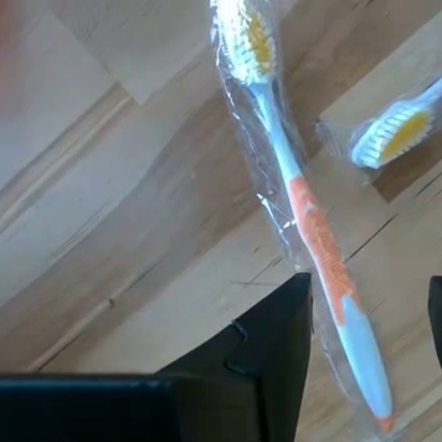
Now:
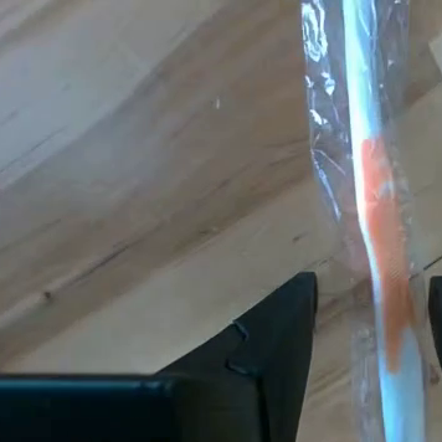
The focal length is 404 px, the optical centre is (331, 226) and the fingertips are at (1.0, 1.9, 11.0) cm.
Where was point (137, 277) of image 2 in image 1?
[161, 286]
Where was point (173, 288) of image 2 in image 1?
[183, 292]
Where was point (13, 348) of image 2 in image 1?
[96, 335]
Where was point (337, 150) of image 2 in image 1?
[270, 192]
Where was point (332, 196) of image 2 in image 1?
[274, 219]
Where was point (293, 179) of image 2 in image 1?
[247, 213]
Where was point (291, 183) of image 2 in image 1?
[246, 215]
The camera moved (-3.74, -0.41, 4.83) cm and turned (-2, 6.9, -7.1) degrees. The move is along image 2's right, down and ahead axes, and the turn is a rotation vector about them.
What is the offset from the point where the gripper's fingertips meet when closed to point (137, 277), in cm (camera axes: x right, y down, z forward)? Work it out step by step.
In image 1: (161, 286)
Lens distortion: small
Corrected for the turn = (161, 286) rotated by (2, -6.9, 7.1) degrees = (96, 249)
Disparity in x = 96 - 137 = -41 px
Pixels from centre = 96 - 331 = -235 px
Depth = (focal length * move right - pixels from centre * move ahead) / disparity = (404 * (-3.74) - (-235) * 4.83) / (-41) = (-1510.96 - (-1135.05)) / (-41) = -375.91 / (-41) = 9.2 cm
Right of the camera = (x - centre x) * depth / focal length = (137 - 331) * 9.2 / 404 = -4.4 cm
Down from the camera = (y - centre y) * depth / focal length = (277 - 226) * 9.2 / 404 = 1.2 cm
Offset = (right, down, depth) - fingertips = (-4.4, 1.2, 9.2) - (1.0, 1.9, 11.0) = (-5.4, -0.7, -1.8) cm
If I closed now, would that point be between the fingertips? no
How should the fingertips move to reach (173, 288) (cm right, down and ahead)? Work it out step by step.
In image 1: (183, 292)
Lens distortion: small
Corrected for the turn = (183, 292) rotated by (2, -6.9, 7.1) degrees = (119, 258)
Disparity in x = 119 - 173 = -54 px
Pixels from centre = 119 - 331 = -212 px
Depth = (focal length * move right - pixels from centre * move ahead) / disparity = (404 * (-3.74) - (-212) * 4.83) / (-54) = (-1510.96 - (-1023.96)) / (-54) = -487 / (-54) = 9.0 cm
Right of the camera = (x - centre x) * depth / focal length = (173 - 331) * 9.0 / 404 = -3.5 cm
Down from the camera = (y - centre y) * depth / focal length = (288 - 226) * 9.0 / 404 = 1.4 cm
Offset = (right, down, depth) - fingertips = (-3.5, 1.4, 9.0) - (1.0, 1.9, 11.0) = (-4.5, -0.5, -2.0) cm
If I closed now, would that point be between the fingertips? maybe
